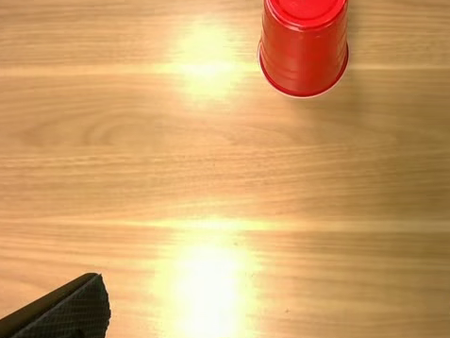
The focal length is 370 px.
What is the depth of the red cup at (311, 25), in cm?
30.4
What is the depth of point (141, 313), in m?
0.363
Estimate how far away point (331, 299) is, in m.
0.357
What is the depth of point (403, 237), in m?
0.362
